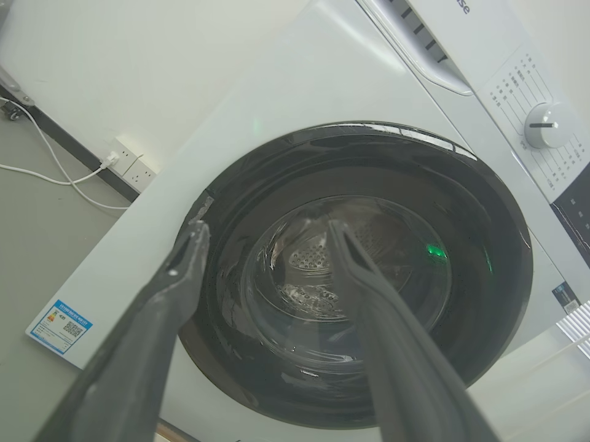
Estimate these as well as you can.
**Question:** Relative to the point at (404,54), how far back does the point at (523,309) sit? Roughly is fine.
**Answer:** 96 mm farther.

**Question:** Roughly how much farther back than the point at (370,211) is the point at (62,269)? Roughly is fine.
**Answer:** by 224 mm

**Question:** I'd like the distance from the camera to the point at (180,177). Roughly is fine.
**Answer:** Somewhere near 394 mm.

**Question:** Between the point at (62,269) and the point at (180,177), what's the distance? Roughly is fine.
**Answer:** Approximately 499 mm.

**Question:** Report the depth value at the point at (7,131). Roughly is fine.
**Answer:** Maybe 792 mm.

